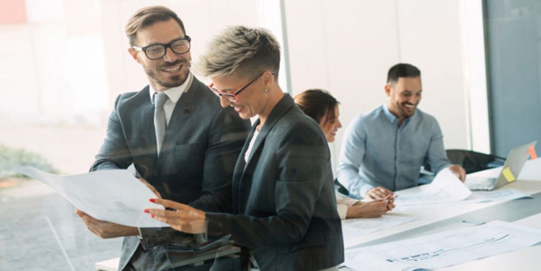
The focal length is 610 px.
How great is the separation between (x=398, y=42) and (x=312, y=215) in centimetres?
162

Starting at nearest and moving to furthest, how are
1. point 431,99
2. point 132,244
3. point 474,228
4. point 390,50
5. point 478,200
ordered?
point 132,244 < point 474,228 < point 478,200 < point 390,50 < point 431,99

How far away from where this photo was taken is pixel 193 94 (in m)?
1.35

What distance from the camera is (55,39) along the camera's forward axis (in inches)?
54.3

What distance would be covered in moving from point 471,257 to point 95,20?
1155 mm

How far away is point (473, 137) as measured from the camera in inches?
148

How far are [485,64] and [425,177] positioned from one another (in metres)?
1.24

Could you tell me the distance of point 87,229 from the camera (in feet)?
4.22

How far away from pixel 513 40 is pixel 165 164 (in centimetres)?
274

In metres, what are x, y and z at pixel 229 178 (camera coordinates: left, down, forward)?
(0.09, 0.10, 1.39)

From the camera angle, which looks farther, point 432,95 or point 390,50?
point 432,95

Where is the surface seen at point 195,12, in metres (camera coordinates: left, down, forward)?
(0.18, -0.29, 1.45)

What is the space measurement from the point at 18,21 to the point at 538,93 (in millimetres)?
3069

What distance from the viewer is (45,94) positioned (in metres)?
1.36

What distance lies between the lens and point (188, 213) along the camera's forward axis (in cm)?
133

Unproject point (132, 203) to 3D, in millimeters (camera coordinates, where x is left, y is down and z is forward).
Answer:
(279, 137, 1225)

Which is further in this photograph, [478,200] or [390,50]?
[390,50]

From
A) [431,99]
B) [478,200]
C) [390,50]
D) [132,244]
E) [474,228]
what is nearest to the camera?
[132,244]

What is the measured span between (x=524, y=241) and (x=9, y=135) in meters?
1.39

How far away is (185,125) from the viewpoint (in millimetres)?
1340

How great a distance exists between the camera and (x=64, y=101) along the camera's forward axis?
4.51 feet

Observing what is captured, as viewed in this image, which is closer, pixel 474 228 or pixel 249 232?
pixel 249 232

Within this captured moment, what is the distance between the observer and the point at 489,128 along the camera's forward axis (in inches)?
152
